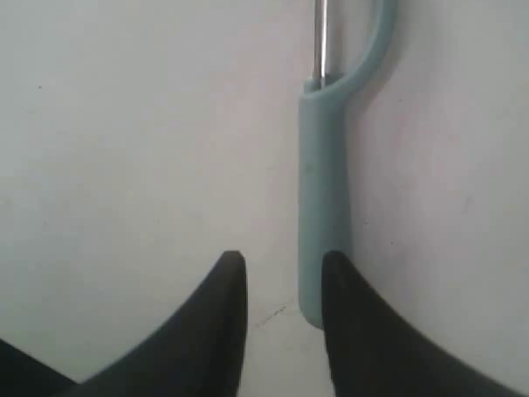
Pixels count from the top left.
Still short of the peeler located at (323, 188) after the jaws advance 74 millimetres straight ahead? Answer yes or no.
No.
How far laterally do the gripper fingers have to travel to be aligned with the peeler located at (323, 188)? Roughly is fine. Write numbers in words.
Right by seventeen millimetres.
